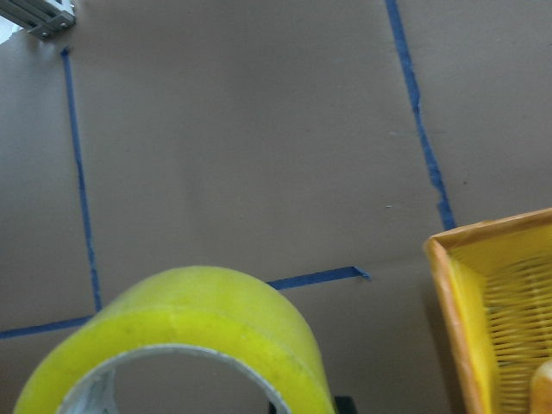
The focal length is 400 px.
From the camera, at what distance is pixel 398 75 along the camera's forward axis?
0.38 meters

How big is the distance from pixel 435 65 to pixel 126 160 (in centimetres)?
35.3

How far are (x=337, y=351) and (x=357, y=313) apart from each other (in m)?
0.04

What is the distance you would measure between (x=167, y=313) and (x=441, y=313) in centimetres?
29.6

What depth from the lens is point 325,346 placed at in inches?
14.86

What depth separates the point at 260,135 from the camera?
42.0cm

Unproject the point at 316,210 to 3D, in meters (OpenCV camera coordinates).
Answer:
(0.039, 0.004, 0.392)

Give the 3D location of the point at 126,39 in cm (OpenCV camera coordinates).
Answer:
(-18.7, -20.6, 49.3)

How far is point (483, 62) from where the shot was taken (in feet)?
1.16

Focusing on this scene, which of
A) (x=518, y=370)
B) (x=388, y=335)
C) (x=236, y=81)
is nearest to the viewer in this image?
(x=518, y=370)

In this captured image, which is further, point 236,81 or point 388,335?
point 236,81

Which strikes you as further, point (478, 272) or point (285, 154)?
point (285, 154)

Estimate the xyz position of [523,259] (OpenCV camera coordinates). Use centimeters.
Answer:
(19.5, 4.2, 31.5)

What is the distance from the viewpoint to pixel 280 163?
1.344 ft

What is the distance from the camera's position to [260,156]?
1.372 ft

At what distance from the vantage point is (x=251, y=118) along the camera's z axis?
0.42 metres

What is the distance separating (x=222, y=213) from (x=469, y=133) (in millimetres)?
252

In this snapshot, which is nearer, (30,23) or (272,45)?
(272,45)

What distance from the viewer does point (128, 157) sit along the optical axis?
0.48m

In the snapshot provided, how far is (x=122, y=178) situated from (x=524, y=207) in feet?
1.37

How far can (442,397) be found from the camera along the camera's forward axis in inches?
13.32

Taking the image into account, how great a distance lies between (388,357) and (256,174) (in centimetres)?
21.6

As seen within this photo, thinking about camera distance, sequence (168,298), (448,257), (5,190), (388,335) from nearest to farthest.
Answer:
1. (168,298)
2. (448,257)
3. (388,335)
4. (5,190)
